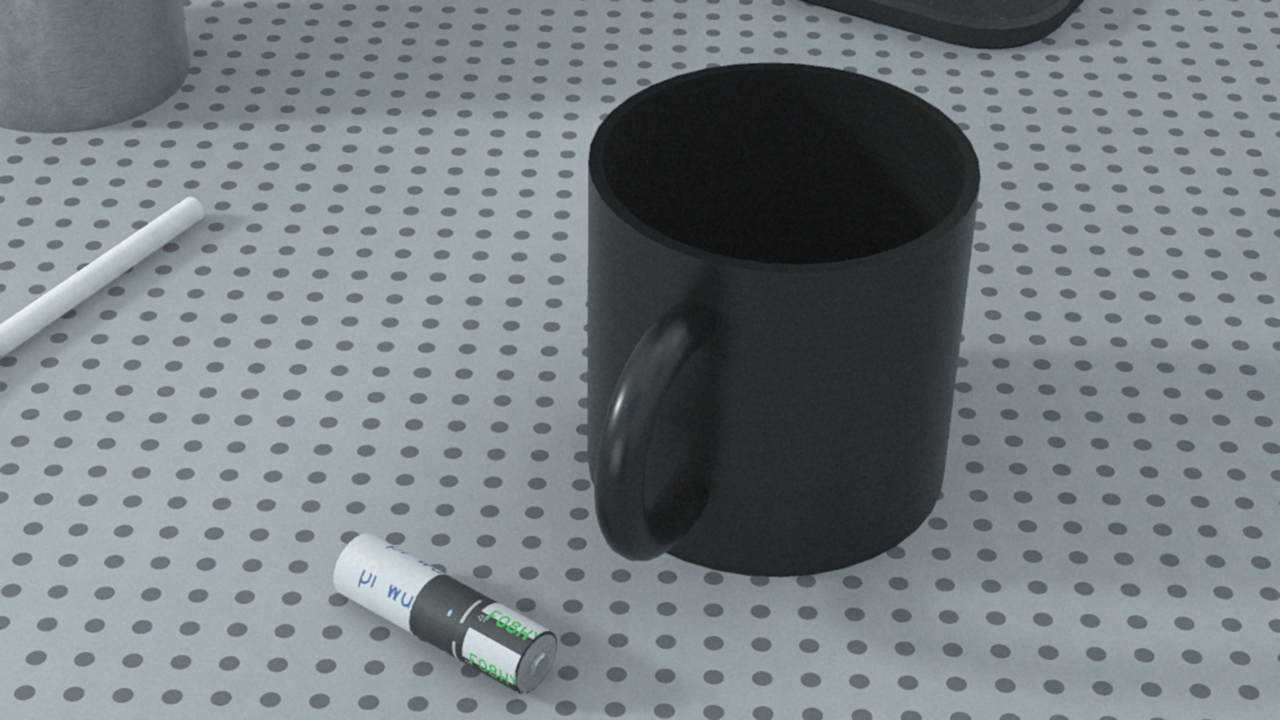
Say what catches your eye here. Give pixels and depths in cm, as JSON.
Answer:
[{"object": "mug", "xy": [773, 352], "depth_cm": 47.1}]

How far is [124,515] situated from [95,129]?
0.551ft

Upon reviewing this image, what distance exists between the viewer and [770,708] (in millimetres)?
476

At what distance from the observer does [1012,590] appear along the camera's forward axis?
506mm

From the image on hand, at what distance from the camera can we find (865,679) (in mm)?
483

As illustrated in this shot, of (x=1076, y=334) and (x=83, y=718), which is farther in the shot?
(x=1076, y=334)

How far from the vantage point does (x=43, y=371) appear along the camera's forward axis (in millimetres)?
563

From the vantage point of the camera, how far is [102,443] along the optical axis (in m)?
0.541

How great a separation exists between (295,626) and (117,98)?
8.49 inches

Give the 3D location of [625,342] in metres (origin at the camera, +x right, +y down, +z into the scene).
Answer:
(-0.003, -0.004, 0.490)

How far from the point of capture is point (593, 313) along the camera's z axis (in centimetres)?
50.3

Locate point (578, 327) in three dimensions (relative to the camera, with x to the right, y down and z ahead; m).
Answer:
(-0.015, -0.008, 0.580)

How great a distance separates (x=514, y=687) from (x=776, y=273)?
100 mm

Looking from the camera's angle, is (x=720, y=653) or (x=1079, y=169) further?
(x=1079, y=169)

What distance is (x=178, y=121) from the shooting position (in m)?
0.655

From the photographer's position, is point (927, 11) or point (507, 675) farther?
point (927, 11)

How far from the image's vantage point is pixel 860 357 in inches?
18.70

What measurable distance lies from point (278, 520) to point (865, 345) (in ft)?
0.462
